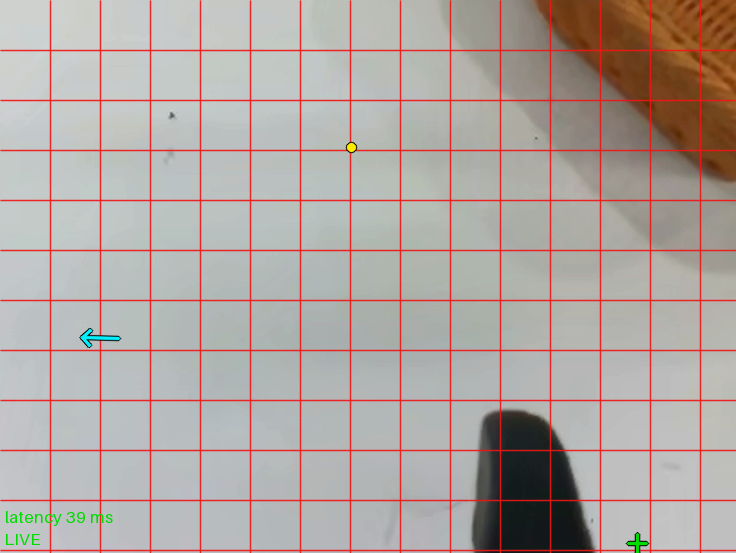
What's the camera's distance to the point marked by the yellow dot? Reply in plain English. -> Around 19.6 inches.
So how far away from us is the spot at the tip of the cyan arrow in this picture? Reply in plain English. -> About 18.1 inches.
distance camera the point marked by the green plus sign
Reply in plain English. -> About 16.7 inches.
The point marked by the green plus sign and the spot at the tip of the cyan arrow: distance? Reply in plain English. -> Just about 9.2 inches.
